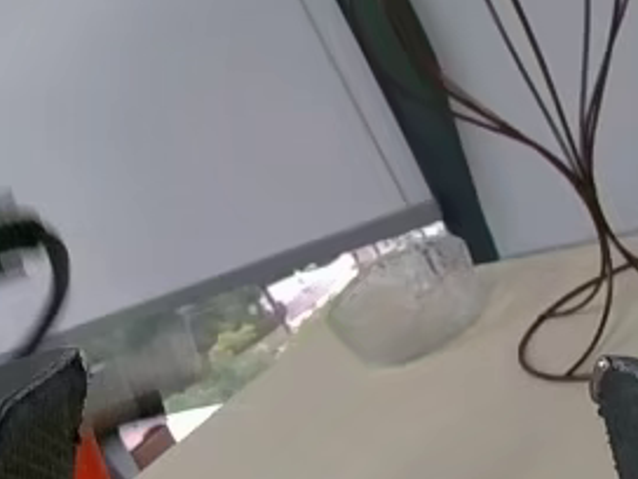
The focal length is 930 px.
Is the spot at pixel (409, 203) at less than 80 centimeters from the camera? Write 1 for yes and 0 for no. 0
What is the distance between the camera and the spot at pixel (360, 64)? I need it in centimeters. Approximately 105.1 centimeters.
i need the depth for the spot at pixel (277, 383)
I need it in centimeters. Its depth is about 81.3 centimeters.
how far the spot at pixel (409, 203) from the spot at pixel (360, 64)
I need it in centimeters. About 16.9 centimeters apart.
